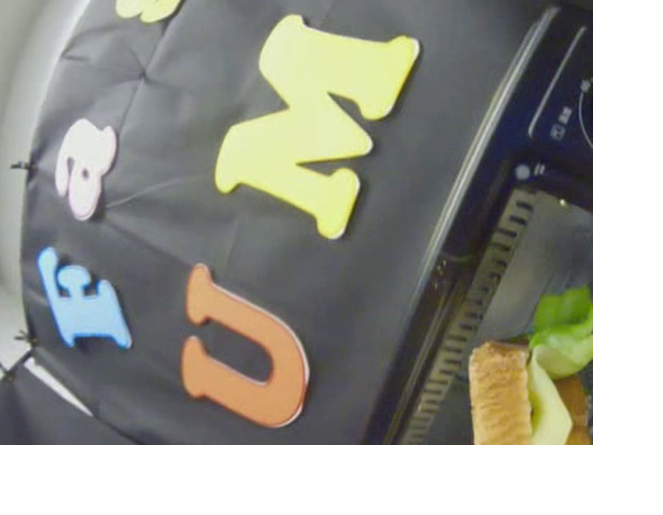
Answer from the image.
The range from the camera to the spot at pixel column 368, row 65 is 0.590 meters.
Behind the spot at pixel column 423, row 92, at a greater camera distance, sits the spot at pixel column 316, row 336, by 0.123 meters.
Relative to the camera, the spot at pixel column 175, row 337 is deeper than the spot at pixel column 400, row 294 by 0.255 meters.
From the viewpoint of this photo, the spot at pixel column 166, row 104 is 0.805 meters away.
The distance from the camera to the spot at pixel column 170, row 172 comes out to 0.804 meters.
